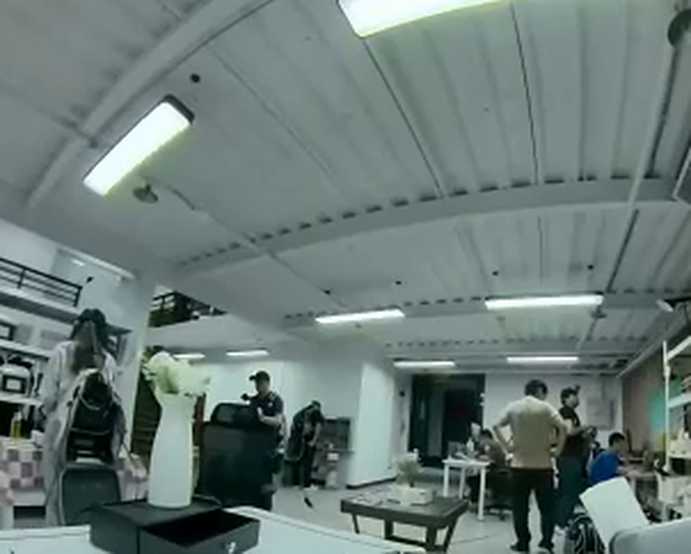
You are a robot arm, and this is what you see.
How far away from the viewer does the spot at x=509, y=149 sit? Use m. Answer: 2.22
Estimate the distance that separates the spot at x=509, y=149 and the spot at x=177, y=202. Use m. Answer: 2.81
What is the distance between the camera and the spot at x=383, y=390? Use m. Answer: 5.00
